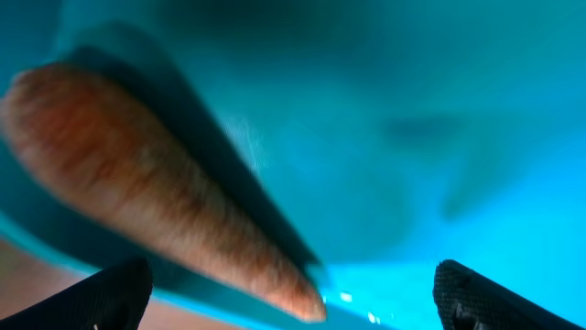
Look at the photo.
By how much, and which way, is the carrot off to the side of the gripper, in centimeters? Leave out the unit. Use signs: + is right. -4.4
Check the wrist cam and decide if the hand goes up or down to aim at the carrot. up
